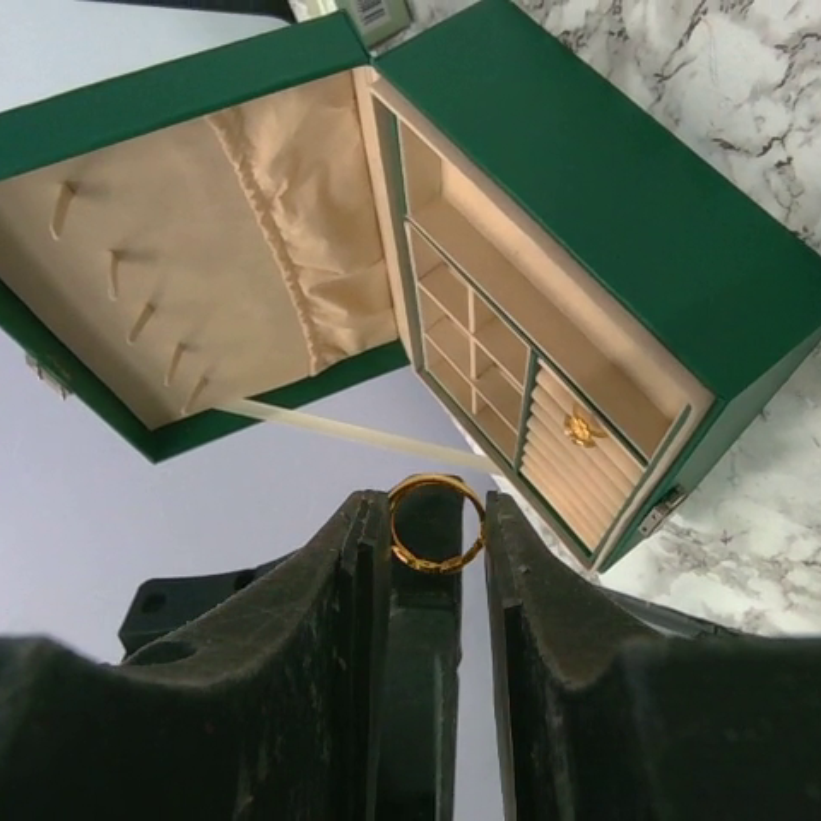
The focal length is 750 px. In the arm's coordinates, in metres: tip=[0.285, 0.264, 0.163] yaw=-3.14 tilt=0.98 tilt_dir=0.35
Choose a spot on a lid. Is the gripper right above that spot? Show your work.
Lid: pixel (141, 212)
Where the gripper would land: (447, 502)
Error right in the image ≈ -0.200 m
Error up in the image ≈ -0.099 m (as if seen from straight overhead; perspective puts the point's pixel above the landing spot)
Image right, in the arm's axes = (cos(yaw), sin(yaw)) = (cos(-3.14), sin(-3.14)) = (-1.000, -0.002)
Image up, in the arm's axes = (-sin(yaw), cos(yaw)) = (0.002, -1.000)
Move = error right * image right + error up * image up = -0.200 * (-1.000, -0.002) + (-0.099) * (0.002, -1.000) = (0.200, 0.099) m
New position = tip + move = (0.285, 0.264) + (0.200, 0.099) = (0.485, 0.363) m
Length of the move = sqrt(0.200^2 + 0.099^2) = 0.223 m
Lined up (within 0.02 m)? 0.223 >= 0.02, so no
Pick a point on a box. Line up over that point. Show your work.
Box: pixel (281, 218)
Where the gripper would land: (447, 502)
Error right in the image ≈ -0.183 m
Error up in the image ≈ -0.123 m (as if seen from straight overhead; perspective puts the point's pixel above the landing spot)
Image right, in the arm's axes = (cos(yaw), sin(yaw)) = (cos(-3.14), sin(-3.14)) = (-1.000, -0.002)
Image up, in the arm's axes = (-sin(yaw), cos(yaw)) = (0.002, -1.000)
Move = error right * image right + error up * image up = -0.183 * (-1.000, -0.002) + (-0.123) * (0.002, -1.000) = (0.183, 0.123) m
New position = tip + move = (0.285, 0.264) + (0.183, 0.123) = (0.468, 0.387) m
Length of the move = sqrt(0.183^2 + 0.123^2) = 0.220 m
Lined up before the move (within 0.02 m)? 0.220 >= 0.02, so no
